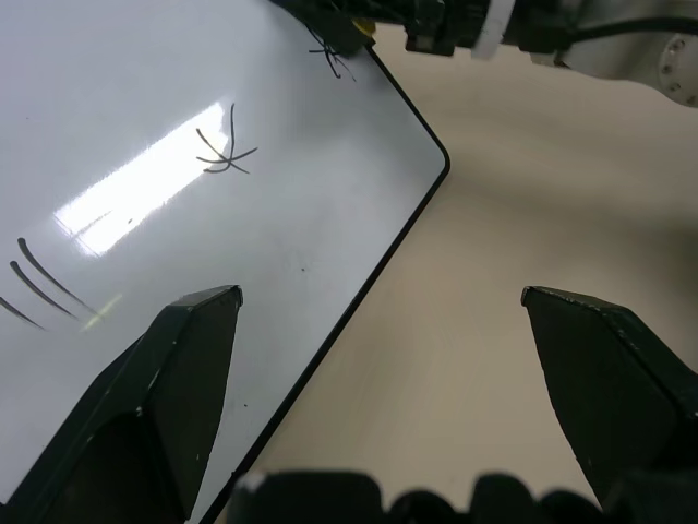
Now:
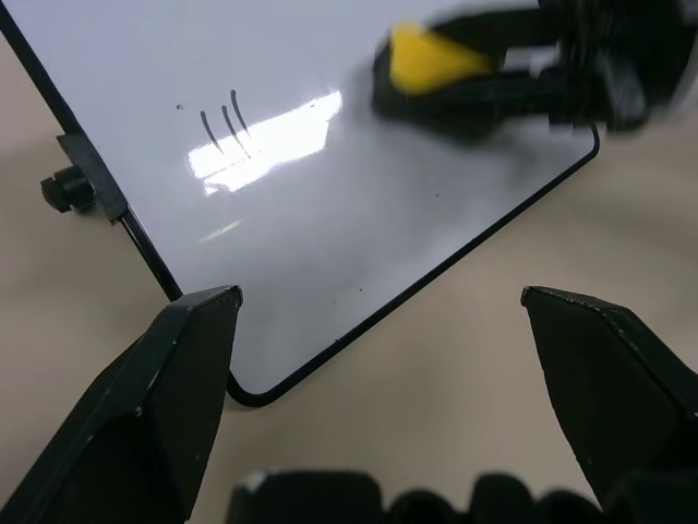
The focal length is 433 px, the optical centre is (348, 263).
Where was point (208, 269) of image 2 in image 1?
[23, 462]
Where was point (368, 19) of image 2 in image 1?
[150, 101]
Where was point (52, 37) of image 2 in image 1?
out of view
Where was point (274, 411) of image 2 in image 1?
out of view
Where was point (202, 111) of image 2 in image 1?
out of view
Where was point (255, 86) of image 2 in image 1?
[26, 223]
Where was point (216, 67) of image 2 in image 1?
out of view
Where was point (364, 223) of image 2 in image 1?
hidden
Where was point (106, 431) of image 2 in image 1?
on the gripper
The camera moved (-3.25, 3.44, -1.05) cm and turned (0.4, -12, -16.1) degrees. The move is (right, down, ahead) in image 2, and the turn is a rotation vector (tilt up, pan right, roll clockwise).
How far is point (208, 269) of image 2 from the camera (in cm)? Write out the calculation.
Same point in image 1: (23, 462)
Lens distortion: small
Without the rotation = (23, 462) rotated by (-0.4, 12, 16.1) degrees = (110, 366)
Parallax in x = 110 - 208 = -98 px
Pixels from centre = 110 - 348 = -238 px
Depth = (focal length × move right - pixels from centre × move ahead) / parallax = (433 × (-3.25) - (-238) × (-1.05)) / (-98) = (-1407.25 - 249.9) / (-98) = -1657.15 / (-98) = 16.9 cm
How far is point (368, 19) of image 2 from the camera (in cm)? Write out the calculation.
Same point in image 1: (150, 101)
Lens distortion: small
Without the rotation = (150, 101) rotated by (-0.4, 12, 16.1) degrees = (298, 80)
Parallax in x = 298 - 368 = -70 px
Pixels from centre = 298 - 348 = -50 px
Depth = (focal length × move right - pixels from centre × move ahead) / parallax = (433 × (-3.25) - (-50) × (-1.05)) / (-70) = (-1407.25 - 52.5) / (-70) = -1459.75 / (-70) = 20.9 cm
